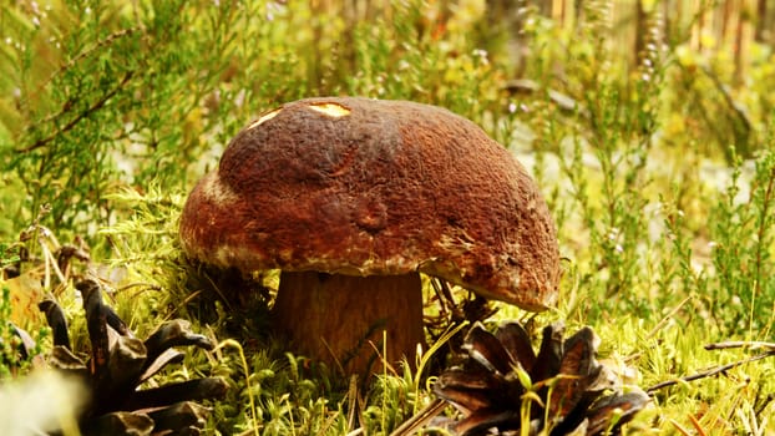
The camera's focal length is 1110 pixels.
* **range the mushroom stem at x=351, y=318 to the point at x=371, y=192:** 2 in.
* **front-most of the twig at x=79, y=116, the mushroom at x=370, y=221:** The mushroom.
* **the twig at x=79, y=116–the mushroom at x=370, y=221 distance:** 8 in.
